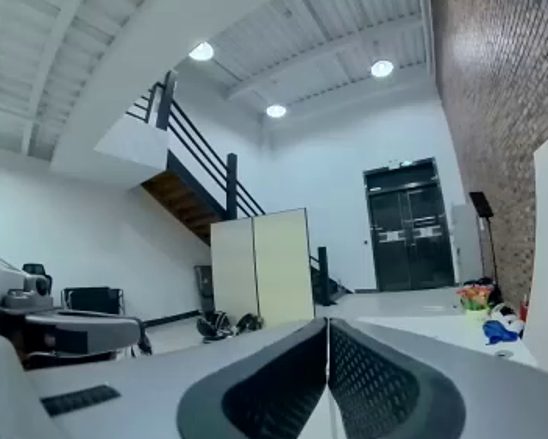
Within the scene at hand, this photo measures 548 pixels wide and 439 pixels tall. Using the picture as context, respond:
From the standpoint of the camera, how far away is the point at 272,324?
3.311 metres

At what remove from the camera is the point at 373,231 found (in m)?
5.731

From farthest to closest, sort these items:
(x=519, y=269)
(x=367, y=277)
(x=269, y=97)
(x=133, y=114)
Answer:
1. (x=269, y=97)
2. (x=367, y=277)
3. (x=133, y=114)
4. (x=519, y=269)

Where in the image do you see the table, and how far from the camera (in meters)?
(447,324), 0.896 meters

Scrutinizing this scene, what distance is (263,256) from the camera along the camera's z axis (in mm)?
3491

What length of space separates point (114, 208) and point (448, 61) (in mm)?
6592

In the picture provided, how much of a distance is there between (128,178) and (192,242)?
2034mm

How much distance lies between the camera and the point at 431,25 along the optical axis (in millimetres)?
3238

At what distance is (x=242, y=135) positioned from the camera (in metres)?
6.887

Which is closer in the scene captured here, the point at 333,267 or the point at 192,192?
the point at 192,192

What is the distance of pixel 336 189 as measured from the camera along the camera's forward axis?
20.838ft

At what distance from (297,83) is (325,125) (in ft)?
4.935

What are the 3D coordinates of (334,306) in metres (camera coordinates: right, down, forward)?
(1.243, 1.891, 4.772)

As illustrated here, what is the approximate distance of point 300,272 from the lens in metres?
3.147

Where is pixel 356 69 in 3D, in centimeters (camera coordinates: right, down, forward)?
(212.3, -417.8, 551.4)

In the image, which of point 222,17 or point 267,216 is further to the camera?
point 267,216

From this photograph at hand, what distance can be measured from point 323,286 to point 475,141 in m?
4.075

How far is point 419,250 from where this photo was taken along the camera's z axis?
5012mm
